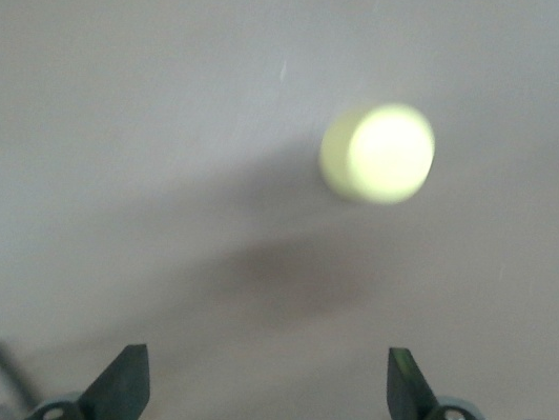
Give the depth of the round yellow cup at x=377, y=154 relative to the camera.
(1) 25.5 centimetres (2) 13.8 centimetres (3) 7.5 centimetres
(1) 25.5 centimetres

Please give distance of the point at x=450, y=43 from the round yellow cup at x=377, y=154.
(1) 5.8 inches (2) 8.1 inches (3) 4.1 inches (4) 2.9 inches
(1) 5.8 inches

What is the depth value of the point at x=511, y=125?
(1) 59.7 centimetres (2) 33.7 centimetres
(2) 33.7 centimetres

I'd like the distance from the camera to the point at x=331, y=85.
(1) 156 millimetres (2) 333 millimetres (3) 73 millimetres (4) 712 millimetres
(2) 333 millimetres

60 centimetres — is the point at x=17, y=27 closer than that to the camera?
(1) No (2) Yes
(2) Yes

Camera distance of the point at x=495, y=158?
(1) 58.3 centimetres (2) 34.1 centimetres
(2) 34.1 centimetres

